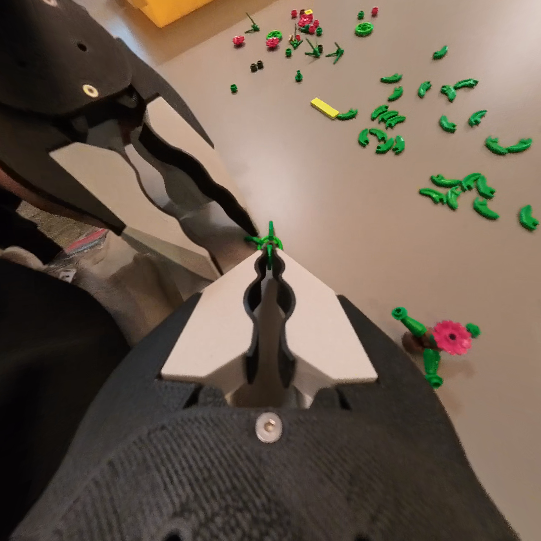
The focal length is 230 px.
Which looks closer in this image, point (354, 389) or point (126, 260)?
point (354, 389)

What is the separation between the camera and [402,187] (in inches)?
6.94

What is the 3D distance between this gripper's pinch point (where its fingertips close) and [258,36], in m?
0.30

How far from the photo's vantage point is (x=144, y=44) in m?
0.31

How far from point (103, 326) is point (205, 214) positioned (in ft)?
0.38

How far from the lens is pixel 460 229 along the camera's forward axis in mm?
158

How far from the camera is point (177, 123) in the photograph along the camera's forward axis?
14.0 centimetres

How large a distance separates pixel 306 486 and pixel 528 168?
248mm

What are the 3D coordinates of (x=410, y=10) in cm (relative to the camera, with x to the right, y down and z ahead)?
(15.7, -29.0, 25.3)

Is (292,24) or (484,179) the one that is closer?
(484,179)

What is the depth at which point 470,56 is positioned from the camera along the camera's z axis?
0.706ft

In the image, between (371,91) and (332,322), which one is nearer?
(332,322)

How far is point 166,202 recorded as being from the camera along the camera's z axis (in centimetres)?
20.7

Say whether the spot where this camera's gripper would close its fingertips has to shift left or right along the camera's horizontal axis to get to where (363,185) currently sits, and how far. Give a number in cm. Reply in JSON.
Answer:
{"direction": "right", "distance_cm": 7.4}

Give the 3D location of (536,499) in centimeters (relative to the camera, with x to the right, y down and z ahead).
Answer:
(12.5, 10.7, 10.6)

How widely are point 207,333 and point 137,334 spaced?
128 millimetres

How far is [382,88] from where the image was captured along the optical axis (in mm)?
218

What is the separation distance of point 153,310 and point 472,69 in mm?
354

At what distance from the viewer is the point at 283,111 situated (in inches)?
8.92

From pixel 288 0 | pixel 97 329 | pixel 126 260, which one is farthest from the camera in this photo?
pixel 288 0

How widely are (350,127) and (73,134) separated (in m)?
0.20

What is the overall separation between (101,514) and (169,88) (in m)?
0.19

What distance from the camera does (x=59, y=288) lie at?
0.557ft

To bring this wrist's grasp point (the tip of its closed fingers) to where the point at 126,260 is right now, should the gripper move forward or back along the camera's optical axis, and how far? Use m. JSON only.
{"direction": "forward", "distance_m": 0.041}

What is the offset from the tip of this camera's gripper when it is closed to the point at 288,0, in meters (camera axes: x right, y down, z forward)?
(0.024, -0.341, 0.147)

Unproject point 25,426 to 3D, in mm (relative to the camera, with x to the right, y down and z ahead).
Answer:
(-121, 77, 112)

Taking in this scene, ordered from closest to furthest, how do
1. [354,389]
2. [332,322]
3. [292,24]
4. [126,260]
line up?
[354,389], [332,322], [126,260], [292,24]
